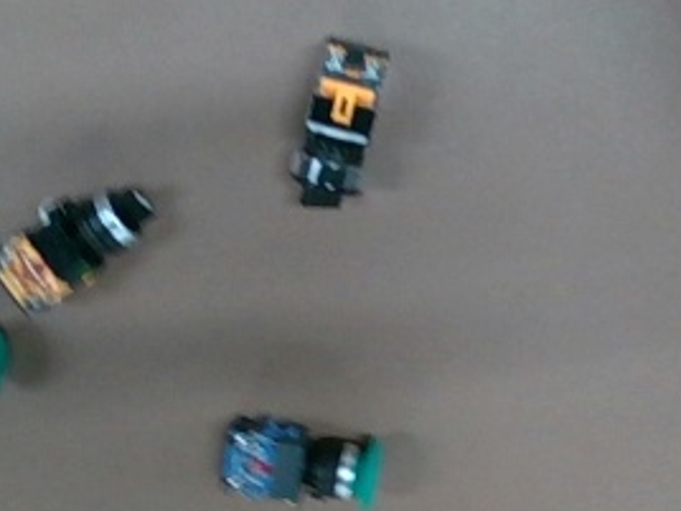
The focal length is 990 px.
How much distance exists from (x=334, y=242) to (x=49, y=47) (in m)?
0.160

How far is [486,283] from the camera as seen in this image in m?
0.494

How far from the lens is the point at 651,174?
18.70 inches

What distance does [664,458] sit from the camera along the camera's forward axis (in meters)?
0.509

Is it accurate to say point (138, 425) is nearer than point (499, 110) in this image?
No

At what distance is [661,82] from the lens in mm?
465

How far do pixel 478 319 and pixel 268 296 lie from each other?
10.7 centimetres

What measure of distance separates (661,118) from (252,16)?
0.199m

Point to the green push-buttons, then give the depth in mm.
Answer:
[293,463], 494 mm

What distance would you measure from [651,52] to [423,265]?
0.490 ft

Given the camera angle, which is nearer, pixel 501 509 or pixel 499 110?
pixel 499 110

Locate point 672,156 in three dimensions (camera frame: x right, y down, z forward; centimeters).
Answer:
(16.2, -4.8, 47.2)

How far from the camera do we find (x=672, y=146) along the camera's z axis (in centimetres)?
47.1

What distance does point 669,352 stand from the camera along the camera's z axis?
49.5 cm

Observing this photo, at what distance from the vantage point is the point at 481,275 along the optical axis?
49.3 centimetres

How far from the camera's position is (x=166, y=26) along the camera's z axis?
0.475m

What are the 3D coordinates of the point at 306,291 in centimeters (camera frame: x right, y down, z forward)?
(-1.6, 1.9, 50.0)
